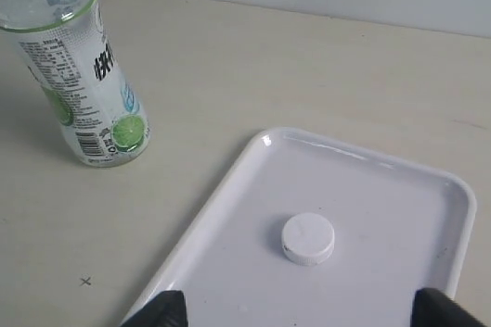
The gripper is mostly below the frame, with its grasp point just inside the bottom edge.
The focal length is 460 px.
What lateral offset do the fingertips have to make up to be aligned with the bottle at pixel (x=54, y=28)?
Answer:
left 157 millimetres
